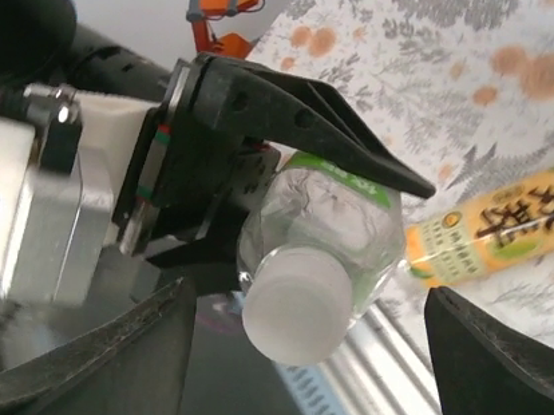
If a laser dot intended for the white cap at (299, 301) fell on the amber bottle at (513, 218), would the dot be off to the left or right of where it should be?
Right

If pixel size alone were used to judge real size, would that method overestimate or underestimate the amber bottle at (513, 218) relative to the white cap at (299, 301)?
Underestimate

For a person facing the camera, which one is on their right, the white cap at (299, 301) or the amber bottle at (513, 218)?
The white cap

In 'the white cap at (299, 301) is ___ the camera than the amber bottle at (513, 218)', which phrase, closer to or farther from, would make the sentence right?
Closer to

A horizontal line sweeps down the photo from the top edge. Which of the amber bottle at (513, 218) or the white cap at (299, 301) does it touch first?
The amber bottle

